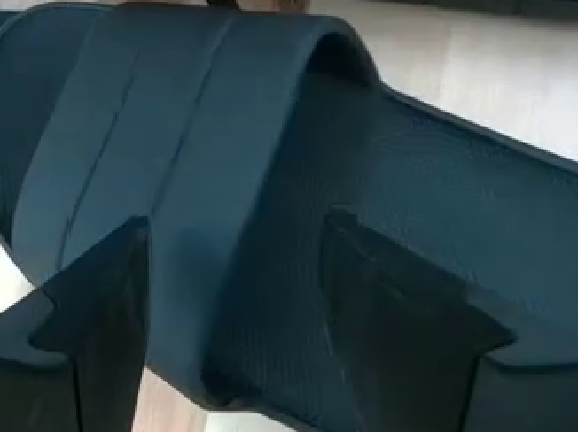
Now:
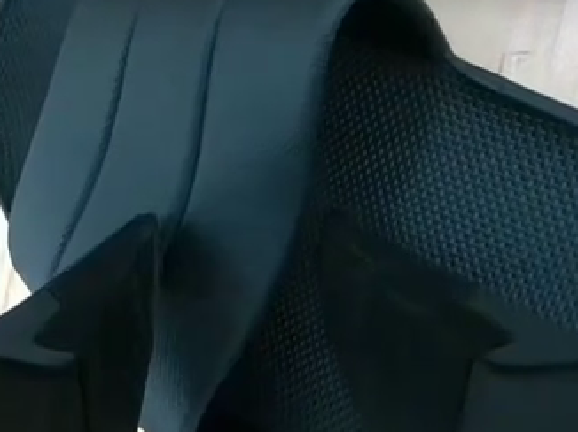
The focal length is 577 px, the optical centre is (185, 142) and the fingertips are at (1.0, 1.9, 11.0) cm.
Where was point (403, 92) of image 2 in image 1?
[345, 111]
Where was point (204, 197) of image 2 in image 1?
[192, 199]
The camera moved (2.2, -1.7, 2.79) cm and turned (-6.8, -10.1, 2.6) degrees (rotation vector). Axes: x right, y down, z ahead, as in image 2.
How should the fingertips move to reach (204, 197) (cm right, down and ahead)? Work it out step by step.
Same point in image 1: (192, 199)
Lens distortion: small
With the camera's turn undone = (192, 199) rotated by (6.8, 10.1, -2.6) degrees = (296, 128)
Parallax in x = 296 − 204 = 92 px
Pixels from centre = 296 − 185 = 111 px
Depth = (focal length × move right − pixels from centre × move ahead) / parallax = (577 × 2.2 − 111 × 2.79) / 92 = (1269.4 − 309.69) / 92 = 959.71 / 92 = 10.4 cm
Right of the camera = (x − centre x) × depth / focal length = (204 − 185) × 10.4 / 577 = 0.3 cm
Down from the camera = (y − centre y) × depth / focal length = (197 − 142) × 10.4 / 577 = 1.0 cm
From the fingertips = (right, down, depth) − fingertips = (0.3, 1.0, 10.4) − (1.0, 1.9, 11.0) = (-0.7, -0.9, -0.6) cm
Would closing now pinch that exact spot? maybe
